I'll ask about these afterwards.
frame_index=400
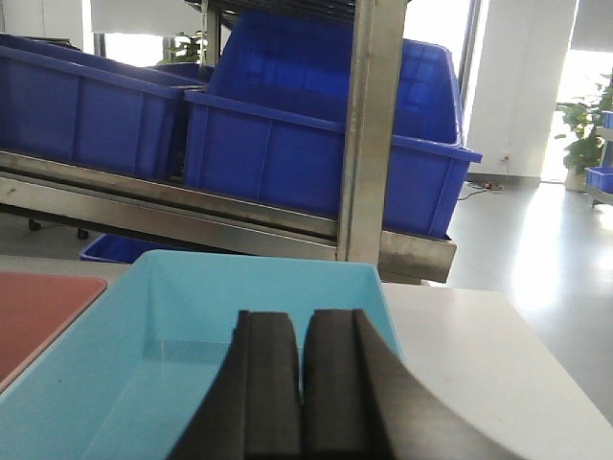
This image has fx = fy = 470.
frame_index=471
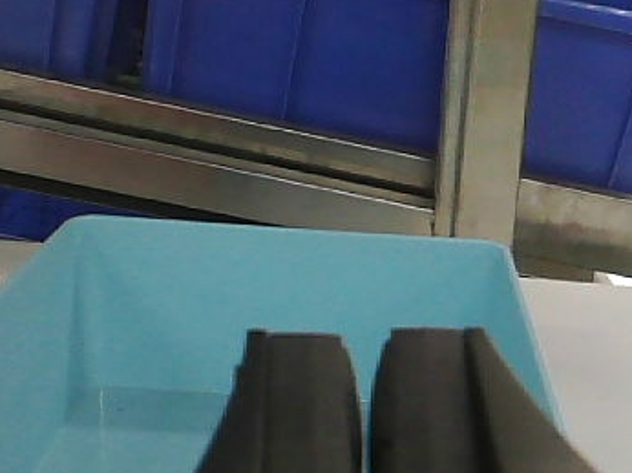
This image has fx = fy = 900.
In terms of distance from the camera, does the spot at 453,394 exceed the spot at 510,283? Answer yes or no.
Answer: no
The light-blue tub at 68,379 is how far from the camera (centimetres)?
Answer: about 49.6 centimeters
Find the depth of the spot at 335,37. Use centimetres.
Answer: about 73.4 centimeters
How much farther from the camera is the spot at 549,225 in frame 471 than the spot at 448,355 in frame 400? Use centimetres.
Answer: 21.6 centimeters
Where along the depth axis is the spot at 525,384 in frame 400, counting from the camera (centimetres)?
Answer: about 49.3 centimeters
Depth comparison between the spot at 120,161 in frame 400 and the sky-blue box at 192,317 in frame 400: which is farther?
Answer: the spot at 120,161 in frame 400
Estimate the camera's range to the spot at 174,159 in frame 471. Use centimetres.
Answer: about 74.6 centimeters
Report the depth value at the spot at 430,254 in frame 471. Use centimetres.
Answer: about 49.5 centimeters
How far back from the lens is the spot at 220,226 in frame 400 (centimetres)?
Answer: about 73.5 centimeters
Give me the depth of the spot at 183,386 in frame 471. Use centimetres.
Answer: about 53.0 centimeters
